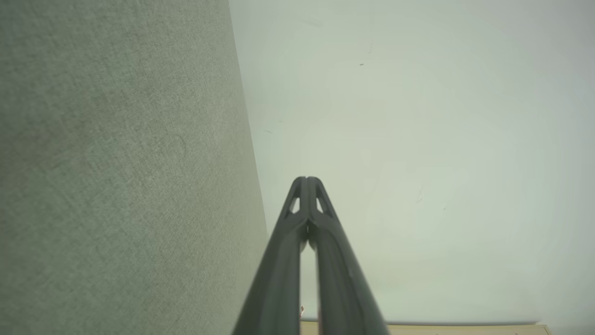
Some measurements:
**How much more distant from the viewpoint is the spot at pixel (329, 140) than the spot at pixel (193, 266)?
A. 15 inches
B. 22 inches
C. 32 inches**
A

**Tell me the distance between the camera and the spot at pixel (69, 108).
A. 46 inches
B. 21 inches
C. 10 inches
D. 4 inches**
D

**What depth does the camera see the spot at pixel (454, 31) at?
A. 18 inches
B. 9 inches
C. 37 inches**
A

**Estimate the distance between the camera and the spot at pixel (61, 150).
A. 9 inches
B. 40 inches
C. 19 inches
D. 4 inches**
D

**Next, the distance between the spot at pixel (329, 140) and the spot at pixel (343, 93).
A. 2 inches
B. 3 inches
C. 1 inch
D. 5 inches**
D

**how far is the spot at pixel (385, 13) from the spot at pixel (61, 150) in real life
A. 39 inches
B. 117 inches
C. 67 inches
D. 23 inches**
D

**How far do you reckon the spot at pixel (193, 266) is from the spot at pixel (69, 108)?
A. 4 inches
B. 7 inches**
B

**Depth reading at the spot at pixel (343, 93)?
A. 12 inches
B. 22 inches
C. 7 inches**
B

